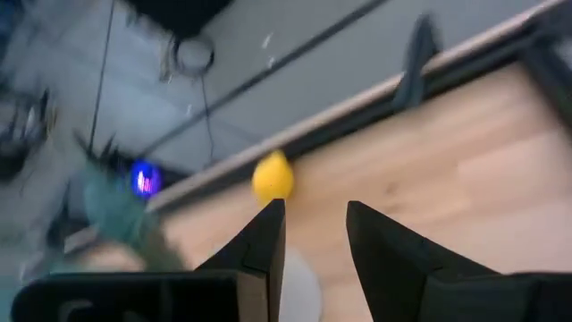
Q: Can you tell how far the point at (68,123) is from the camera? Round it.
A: About 327 centimeters from the camera.
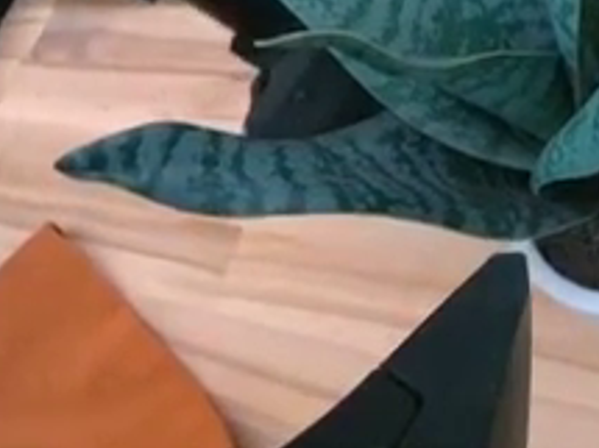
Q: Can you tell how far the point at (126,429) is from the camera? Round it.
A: About 49 centimeters from the camera.
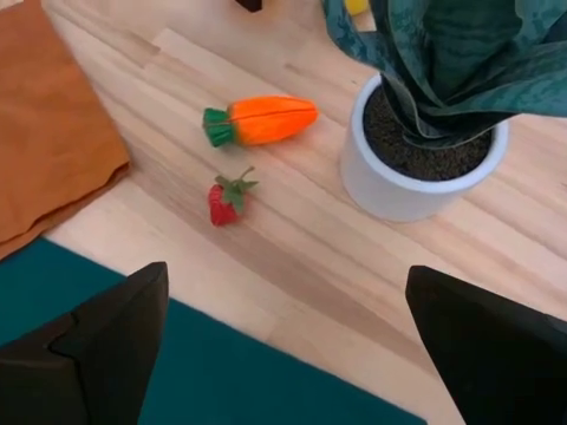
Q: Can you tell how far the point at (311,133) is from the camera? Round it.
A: About 33 centimeters from the camera.
